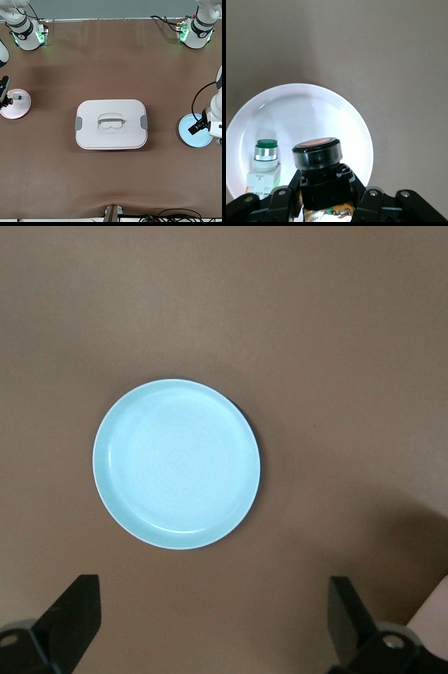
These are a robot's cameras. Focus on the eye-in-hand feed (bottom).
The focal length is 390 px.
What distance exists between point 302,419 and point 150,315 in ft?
0.650

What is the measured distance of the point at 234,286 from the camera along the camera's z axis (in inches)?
15.86

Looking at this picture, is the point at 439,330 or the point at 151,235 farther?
the point at 151,235

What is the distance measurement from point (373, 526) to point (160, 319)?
321mm

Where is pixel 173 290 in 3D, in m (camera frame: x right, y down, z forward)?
(-0.053, -0.170, 0.413)

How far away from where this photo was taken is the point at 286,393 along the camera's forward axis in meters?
0.409

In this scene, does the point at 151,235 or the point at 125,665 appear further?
the point at 125,665

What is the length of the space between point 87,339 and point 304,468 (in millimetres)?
279

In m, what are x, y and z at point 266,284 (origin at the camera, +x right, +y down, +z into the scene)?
(0.044, -0.171, 0.398)

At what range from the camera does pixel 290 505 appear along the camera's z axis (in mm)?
424

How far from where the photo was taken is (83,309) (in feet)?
1.417

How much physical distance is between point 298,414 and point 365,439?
0.075 metres

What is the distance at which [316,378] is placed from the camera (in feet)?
1.319

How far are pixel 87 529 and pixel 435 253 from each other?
18.81 inches

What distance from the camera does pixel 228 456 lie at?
16.69 inches

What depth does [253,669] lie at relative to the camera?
45.7 cm

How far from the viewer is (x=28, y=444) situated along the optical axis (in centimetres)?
46.5

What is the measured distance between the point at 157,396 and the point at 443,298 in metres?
0.308

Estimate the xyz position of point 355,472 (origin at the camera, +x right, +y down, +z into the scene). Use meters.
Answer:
(0.141, 0.024, 0.408)

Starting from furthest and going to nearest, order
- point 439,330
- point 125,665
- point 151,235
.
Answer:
point 125,665 → point 151,235 → point 439,330

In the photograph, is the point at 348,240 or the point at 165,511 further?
the point at 165,511

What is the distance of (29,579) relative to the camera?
48.8 cm

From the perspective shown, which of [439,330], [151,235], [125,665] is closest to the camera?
[439,330]
